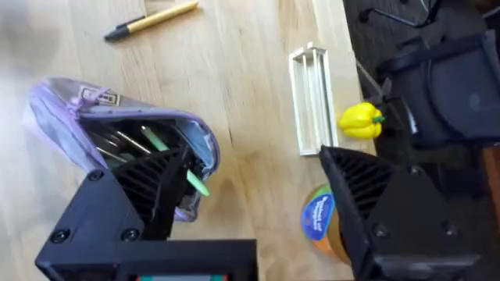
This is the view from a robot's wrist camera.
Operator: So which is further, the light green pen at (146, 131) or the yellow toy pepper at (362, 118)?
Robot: yellow toy pepper
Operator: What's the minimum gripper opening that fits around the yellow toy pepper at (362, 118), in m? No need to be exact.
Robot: 0.06
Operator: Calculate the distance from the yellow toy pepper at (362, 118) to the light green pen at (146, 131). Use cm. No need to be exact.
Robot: 31
